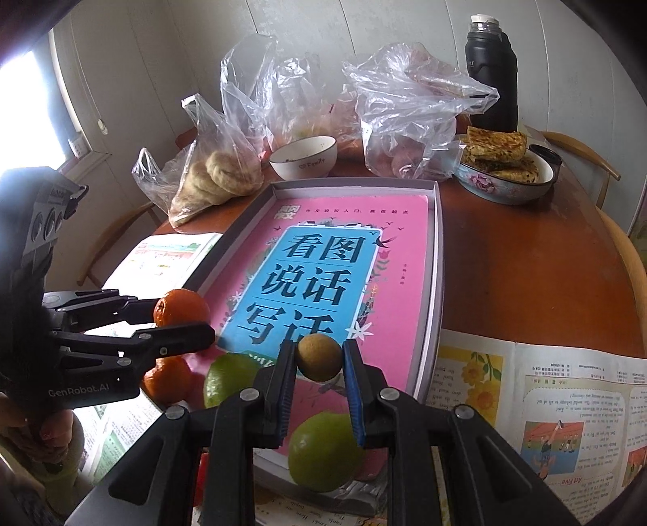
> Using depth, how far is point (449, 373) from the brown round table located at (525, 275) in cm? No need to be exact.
13 cm
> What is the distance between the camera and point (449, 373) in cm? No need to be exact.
15 cm
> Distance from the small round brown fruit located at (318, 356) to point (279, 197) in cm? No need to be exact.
29 cm
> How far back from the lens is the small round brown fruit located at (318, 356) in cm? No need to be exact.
11 cm
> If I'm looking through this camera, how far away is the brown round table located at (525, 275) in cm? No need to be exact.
18 cm
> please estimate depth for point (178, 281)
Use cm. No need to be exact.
30 cm
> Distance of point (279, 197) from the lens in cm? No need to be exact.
34 cm
